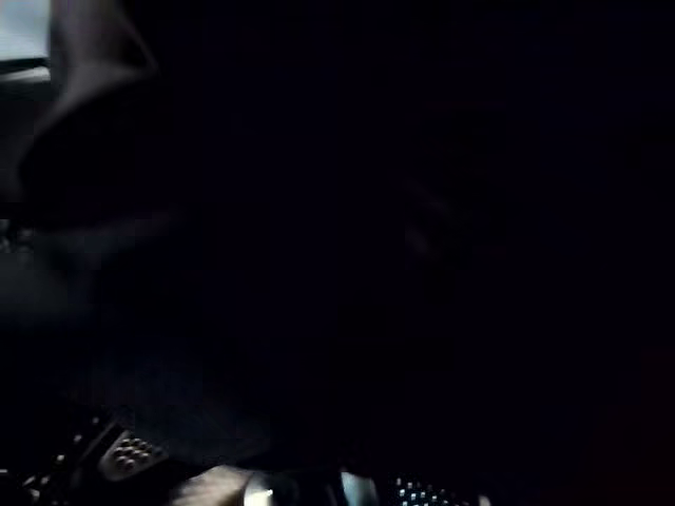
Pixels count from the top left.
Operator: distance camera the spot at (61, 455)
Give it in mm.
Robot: That's 87 millimetres.
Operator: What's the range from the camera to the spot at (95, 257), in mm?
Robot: It's about 63 millimetres away.
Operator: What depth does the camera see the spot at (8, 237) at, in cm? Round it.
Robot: The spot at (8, 237) sits about 6 centimetres away.
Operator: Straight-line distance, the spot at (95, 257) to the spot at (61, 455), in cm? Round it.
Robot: It comes to 6 centimetres.
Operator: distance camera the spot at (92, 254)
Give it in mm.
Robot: 63 millimetres or so.
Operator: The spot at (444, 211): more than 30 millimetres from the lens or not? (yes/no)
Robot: Yes.
